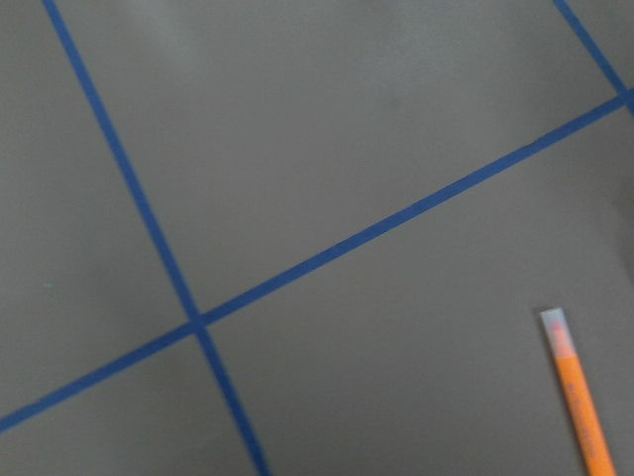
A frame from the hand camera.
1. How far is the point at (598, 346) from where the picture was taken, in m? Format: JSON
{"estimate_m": 0.360}
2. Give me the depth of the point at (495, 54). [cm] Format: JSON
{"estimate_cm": 39.9}
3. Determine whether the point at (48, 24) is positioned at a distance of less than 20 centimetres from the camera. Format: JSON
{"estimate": false}
